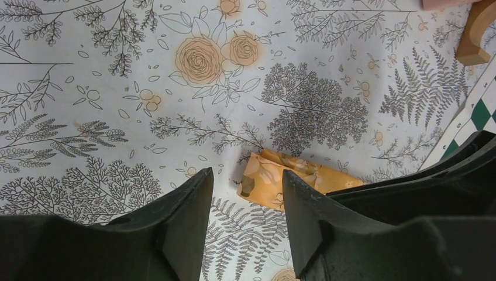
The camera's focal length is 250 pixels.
Q: Tell me the along-axis distance from the gripper's tips to the checkered board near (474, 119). Answer in a sentence.
A: The gripper's remaining advance to be level with the checkered board is 16.3 centimetres.
Q: Would a 1 centimetre advance of the TCP along its approach vector fall short of the floral cloth near (261, 184)?
A: Yes.
Q: Does the floral cloth near (261, 184) appear on the left or right relative to the tool tip? Answer in a sentence.
A: Aligning the TCP with the floral cloth near (261, 184) requires a shift to the right.
Q: is the checkered board left of the jaws
A: No.
